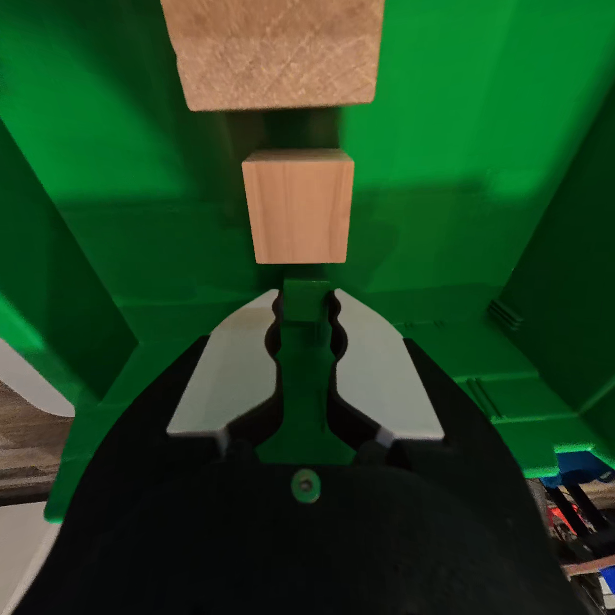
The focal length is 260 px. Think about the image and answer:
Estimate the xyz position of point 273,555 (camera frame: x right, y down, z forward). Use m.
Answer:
(-0.006, 0.040, 0.042)

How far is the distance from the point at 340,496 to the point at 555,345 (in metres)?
0.172

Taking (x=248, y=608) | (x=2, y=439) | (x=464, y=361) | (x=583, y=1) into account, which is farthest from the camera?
(x=2, y=439)

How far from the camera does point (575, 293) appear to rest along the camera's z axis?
0.137 m

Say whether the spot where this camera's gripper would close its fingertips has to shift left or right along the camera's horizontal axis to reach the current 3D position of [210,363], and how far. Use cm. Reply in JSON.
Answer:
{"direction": "left", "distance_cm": 3.1}

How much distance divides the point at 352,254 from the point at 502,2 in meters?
0.111

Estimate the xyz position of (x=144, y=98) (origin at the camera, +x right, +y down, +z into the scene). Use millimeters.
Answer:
(-66, -85, 105)

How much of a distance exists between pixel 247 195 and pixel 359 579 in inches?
4.11

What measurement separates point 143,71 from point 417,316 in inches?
7.78

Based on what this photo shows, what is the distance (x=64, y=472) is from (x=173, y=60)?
19.3cm

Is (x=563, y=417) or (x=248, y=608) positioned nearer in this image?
(x=248, y=608)

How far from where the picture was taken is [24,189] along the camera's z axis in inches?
4.49

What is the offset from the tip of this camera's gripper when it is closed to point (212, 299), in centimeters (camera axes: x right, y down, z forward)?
(-6.2, 0.2, 2.3)

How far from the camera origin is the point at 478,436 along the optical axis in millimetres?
64

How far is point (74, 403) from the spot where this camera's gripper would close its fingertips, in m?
0.148

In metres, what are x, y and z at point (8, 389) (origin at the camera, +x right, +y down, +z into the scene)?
(-1.463, 0.402, 1.262)

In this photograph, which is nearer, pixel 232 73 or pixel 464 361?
pixel 232 73

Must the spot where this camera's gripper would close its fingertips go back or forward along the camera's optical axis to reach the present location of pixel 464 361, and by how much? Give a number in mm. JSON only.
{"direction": "forward", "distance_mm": 23}

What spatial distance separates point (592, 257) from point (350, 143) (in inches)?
5.19

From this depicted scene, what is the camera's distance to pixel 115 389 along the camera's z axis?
0.161 metres

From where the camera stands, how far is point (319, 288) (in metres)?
0.138

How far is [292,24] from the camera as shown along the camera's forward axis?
2.40 inches

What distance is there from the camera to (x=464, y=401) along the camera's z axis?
0.073m

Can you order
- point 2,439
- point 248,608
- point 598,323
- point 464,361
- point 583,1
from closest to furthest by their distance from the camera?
point 248,608 < point 583,1 < point 598,323 < point 464,361 < point 2,439

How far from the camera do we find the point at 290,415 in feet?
0.481

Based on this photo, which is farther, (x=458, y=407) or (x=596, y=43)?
(x=596, y=43)

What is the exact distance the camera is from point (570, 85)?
0.113 metres
